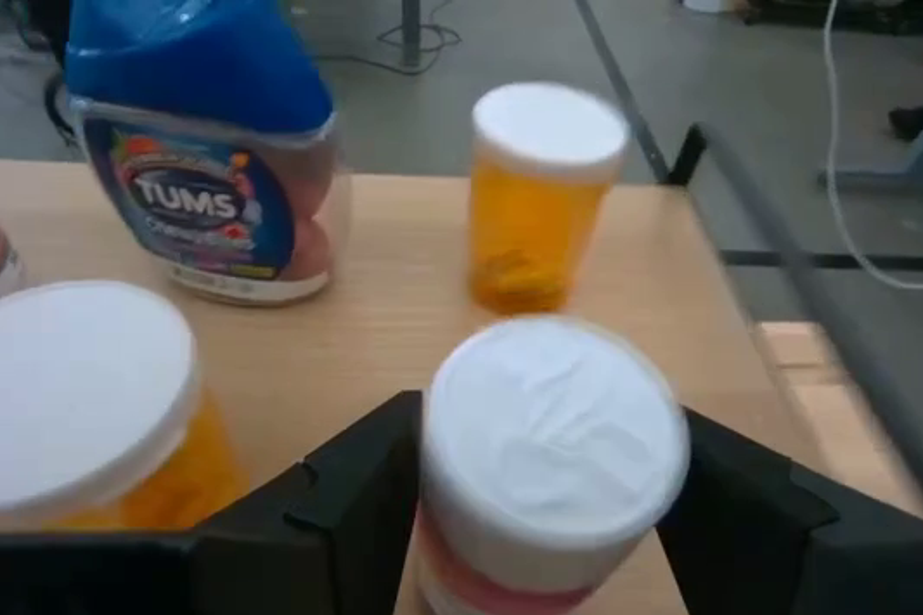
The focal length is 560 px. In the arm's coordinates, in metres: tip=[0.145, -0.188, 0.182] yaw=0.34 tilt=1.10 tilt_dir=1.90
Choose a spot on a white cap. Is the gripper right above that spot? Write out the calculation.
White cap: pixel (66, 383)
Going straight down, the gripper lands at: (534, 412)
Error right in the image: about -0.079 m
Error up in the image: about -0.007 m (measured in the arm's xy plane; from this camera angle, the point appears above the landing spot)
Image right, in the arm's axes = (cos(yaw), sin(yaw)) = (cos(0.34), sin(0.34)) = (0.943, 0.333)
Image up, in the arm's axes = (-sin(yaw), cos(yaw)) = (-0.333, 0.943)
Move = error right * image right + error up * image up = -0.079 * (0.943, 0.333) + (-0.007) * (-0.333, 0.943) = (-0.072, -0.033) m
Goal = tip + move = (0.145, -0.188) + (-0.072, -0.033) = (0.073, -0.221) m
Distance to move = sqrt((-0.072)^2 + (-0.033)^2) = 0.079 m
Lined up (within 0.02 m)? 0.079 >= 0.02, so no
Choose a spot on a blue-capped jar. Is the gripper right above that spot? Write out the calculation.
Blue-capped jar: pixel (198, 92)
Going straight down, the gripper lands at: (534, 412)
Error right in the image: about -0.080 m
Error up in the image: about 0.071 m
Image right, in the arm's axes = (cos(yaw), sin(yaw)) = (cos(0.34), sin(0.34)) = (0.943, 0.333)
Image up, in the arm's axes = (-sin(yaw), cos(yaw)) = (-0.333, 0.943)
Move = error right * image right + error up * image up = -0.080 * (0.943, 0.333) + 0.071 * (-0.333, 0.943) = (-0.099, 0.040) m
Goal = tip + move = (0.145, -0.188) + (-0.099, 0.040) = (0.046, -0.148) m
Distance to move = sqrt((-0.099)^2 + 0.040^2) = 0.107 m
Lined up (within 0.02 m)? 0.107 >= 0.02, so no
